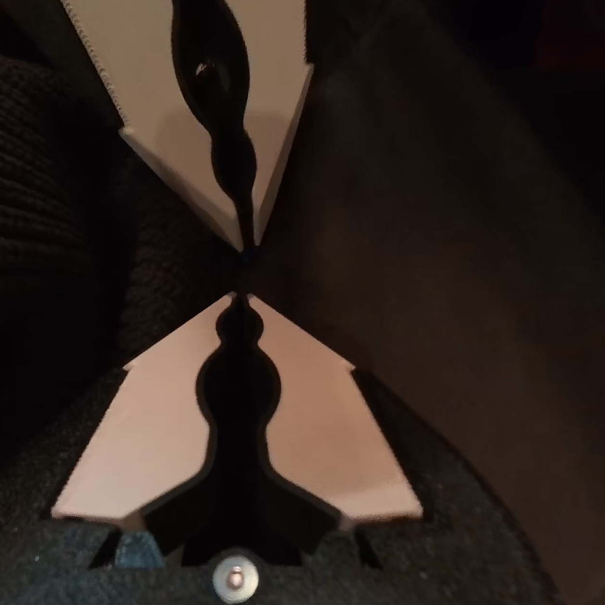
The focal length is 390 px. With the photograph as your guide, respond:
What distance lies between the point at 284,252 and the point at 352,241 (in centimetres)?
2.7

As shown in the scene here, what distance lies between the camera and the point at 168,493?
6.1 centimetres

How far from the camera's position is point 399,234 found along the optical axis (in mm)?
152

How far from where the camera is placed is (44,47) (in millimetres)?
92

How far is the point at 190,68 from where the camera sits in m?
0.15

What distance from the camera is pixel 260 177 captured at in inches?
5.28

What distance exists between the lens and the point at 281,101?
124 millimetres

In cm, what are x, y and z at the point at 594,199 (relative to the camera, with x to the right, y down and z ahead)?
(9.2, -3.2, 14.4)

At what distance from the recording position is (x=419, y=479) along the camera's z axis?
0.234 feet

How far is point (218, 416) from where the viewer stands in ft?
0.44

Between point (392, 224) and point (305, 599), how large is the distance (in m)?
0.13

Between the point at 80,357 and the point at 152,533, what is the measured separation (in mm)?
65

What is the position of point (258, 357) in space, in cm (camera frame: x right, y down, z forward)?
(-1.3, 1.6, 10.4)

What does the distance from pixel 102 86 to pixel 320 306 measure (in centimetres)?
9.7

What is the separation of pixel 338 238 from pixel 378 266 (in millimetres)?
19

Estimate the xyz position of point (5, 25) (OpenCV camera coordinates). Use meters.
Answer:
(-0.089, -0.082, 0.111)

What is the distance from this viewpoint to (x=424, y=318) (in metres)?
0.14
